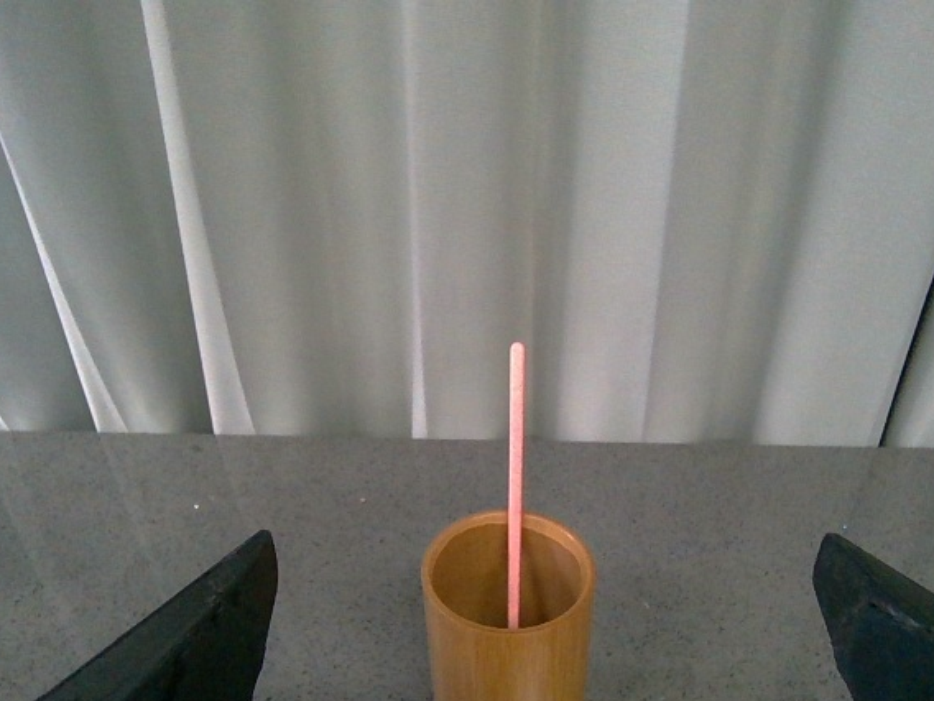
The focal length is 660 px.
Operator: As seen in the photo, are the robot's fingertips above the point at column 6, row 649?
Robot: Yes
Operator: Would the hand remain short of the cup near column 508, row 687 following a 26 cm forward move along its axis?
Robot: No
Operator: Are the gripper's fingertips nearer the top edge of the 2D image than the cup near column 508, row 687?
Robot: Yes
